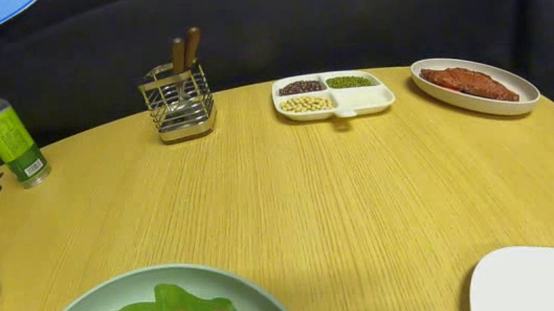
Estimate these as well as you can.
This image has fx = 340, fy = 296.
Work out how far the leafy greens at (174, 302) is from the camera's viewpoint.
That's 189 millimetres.
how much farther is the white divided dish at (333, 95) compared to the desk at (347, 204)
By about 149 millimetres.
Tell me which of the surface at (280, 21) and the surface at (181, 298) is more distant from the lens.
That's the surface at (280, 21).
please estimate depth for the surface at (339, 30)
I'd say 587 millimetres.
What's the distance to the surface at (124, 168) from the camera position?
Close to 415 millimetres.
